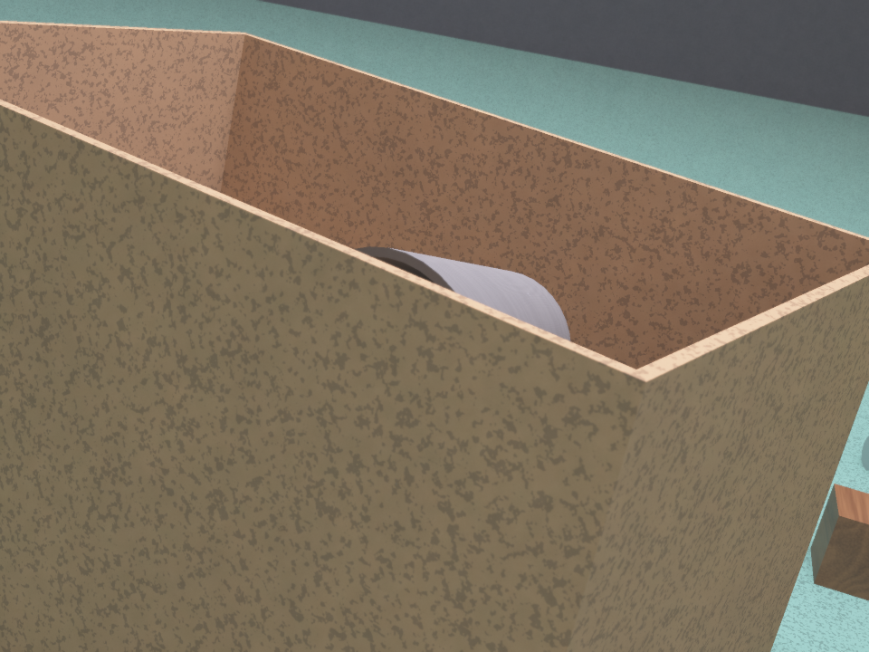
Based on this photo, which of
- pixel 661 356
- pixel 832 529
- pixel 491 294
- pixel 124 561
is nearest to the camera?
pixel 491 294

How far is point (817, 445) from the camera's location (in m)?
0.469

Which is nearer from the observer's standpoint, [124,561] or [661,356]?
[124,561]

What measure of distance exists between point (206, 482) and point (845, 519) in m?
0.421

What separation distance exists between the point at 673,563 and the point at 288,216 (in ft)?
1.224

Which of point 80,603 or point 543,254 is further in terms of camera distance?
point 543,254

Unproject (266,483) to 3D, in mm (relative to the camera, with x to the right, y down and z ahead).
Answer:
(-50, 47, 354)

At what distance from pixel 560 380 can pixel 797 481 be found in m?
0.207

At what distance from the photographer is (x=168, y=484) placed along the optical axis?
1.245 feet

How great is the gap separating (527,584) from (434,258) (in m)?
0.109

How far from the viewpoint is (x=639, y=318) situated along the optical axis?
0.558 m

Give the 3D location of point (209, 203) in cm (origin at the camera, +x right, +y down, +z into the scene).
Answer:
(-6.6, -3.6, 34.9)

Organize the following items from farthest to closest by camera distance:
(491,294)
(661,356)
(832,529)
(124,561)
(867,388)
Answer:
(867,388) > (832,529) > (661,356) > (124,561) > (491,294)

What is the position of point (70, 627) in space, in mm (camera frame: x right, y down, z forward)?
(-128, 106, 422)

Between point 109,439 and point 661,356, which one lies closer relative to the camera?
point 109,439

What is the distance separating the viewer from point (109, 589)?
40.6 centimetres

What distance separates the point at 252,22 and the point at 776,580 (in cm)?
209.7

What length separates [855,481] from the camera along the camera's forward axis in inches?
32.66

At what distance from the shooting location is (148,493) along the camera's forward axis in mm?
386

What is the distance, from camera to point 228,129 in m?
0.684

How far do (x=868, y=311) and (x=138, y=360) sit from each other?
0.886ft

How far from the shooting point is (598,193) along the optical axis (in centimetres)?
55.9

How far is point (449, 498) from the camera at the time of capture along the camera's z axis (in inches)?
12.47
